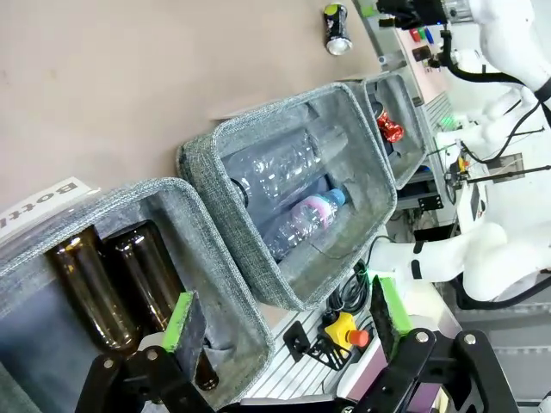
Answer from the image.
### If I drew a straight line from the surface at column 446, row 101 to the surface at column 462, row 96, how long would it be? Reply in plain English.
Somewhere around 0.41 m.

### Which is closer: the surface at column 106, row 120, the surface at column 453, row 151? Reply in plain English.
Should be the surface at column 106, row 120.

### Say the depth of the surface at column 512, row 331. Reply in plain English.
Around 2.34 m.

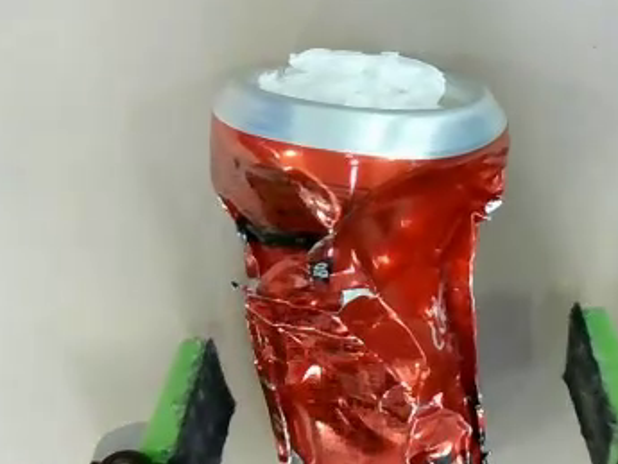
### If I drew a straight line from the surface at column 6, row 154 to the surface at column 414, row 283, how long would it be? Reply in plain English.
Somewhere around 0.10 m.

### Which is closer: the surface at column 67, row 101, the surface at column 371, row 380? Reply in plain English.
Should be the surface at column 371, row 380.

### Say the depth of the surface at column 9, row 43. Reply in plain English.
Around 0.14 m.

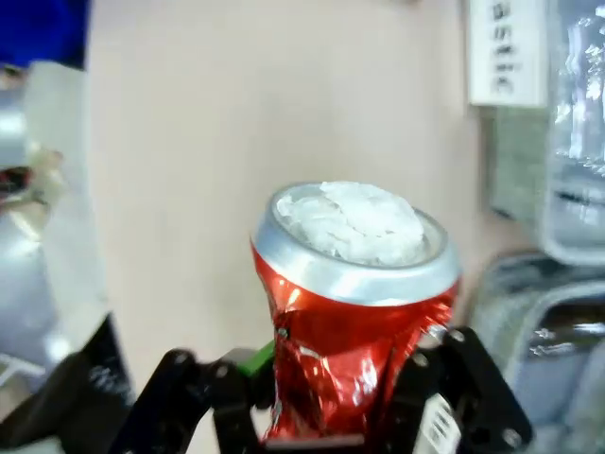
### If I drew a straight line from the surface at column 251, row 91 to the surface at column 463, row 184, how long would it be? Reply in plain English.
Somewhere around 0.17 m.

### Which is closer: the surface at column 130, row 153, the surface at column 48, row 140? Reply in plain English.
Should be the surface at column 130, row 153.

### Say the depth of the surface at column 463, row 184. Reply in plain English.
Around 0.24 m.

